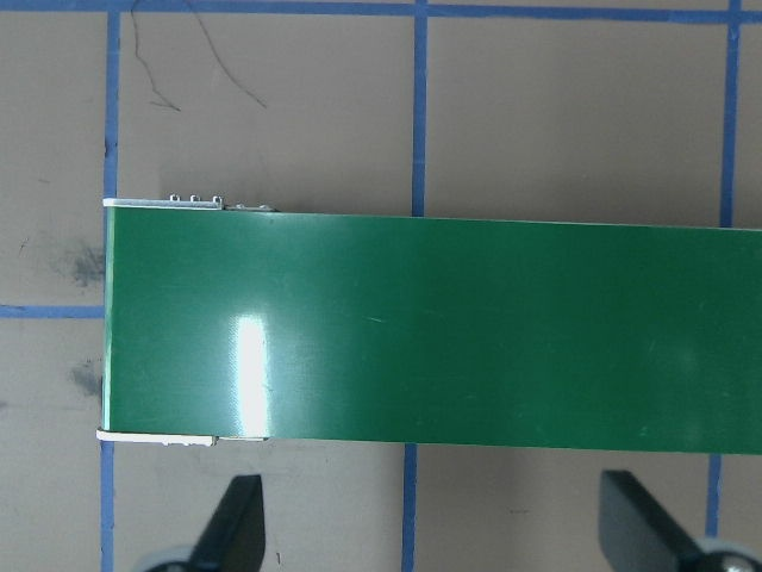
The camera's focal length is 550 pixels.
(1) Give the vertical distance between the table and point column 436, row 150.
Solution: 0.000 m
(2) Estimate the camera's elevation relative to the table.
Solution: 0.431 m
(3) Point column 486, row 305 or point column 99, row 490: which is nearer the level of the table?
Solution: point column 99, row 490
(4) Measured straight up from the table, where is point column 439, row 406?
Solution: 0.066 m
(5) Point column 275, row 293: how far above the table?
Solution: 0.066 m
